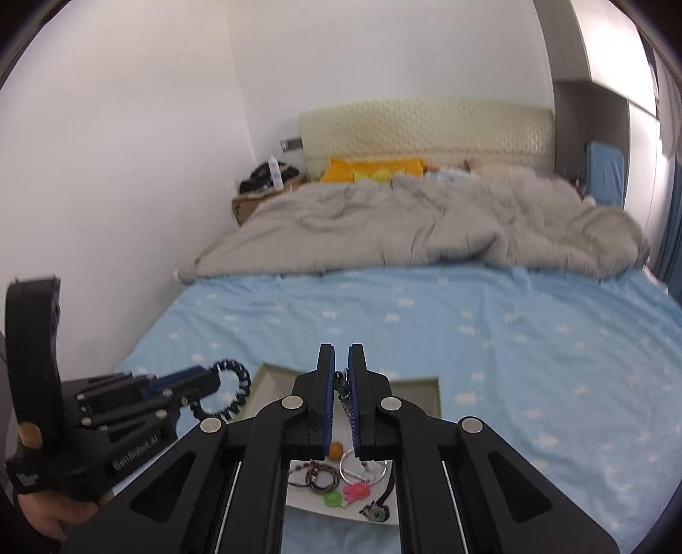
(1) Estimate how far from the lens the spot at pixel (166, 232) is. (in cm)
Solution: The depth is 112.0 centimeters.
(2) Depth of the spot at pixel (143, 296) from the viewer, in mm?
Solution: 998 millimeters from the camera.
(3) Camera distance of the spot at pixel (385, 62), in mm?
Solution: Depth: 1193 millimeters.
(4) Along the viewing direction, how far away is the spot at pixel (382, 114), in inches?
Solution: It's 53.2 inches away.
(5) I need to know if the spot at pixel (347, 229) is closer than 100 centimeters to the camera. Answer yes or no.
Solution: Yes
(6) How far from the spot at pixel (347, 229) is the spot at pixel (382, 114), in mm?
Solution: Close to 1061 millimeters.
